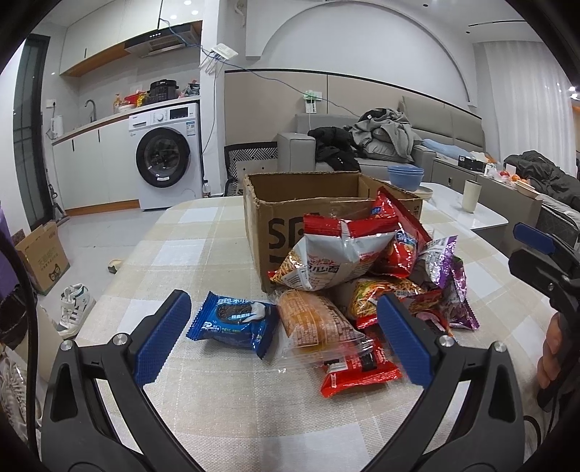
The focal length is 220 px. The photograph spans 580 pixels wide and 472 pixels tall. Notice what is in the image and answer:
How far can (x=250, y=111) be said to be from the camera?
6.980ft

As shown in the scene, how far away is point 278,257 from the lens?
0.234 meters

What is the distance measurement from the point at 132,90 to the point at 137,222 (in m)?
1.586

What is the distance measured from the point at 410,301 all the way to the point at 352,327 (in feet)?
0.197

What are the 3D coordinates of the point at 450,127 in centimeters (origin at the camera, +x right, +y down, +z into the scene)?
(250.9, -150.6, 235.5)

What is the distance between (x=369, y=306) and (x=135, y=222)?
1969 mm

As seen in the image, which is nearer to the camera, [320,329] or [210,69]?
[320,329]

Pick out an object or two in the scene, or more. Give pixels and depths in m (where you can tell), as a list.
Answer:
- orange clear-wrapped pack (315, 321)
- floor carton (43, 254)
- open cardboard box (286, 203): 0.209 m
- red pack (357, 370): 0.143 m
- blue cookie pack (233, 323): 0.188 m
- washing machine (166, 159): 1.708 m

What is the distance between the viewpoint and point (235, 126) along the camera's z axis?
2175 millimetres

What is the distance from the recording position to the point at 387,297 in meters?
0.096

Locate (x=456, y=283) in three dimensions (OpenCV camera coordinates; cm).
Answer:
(17.8, 5.6, 17.0)

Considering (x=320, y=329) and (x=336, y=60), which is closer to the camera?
(x=320, y=329)

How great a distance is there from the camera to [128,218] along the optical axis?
1.685 meters

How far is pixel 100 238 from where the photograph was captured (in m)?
1.347

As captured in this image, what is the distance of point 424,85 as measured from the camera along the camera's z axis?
215.6 centimetres

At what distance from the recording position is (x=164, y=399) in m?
0.126

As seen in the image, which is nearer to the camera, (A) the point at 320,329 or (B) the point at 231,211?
(A) the point at 320,329

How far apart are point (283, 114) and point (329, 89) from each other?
627 mm
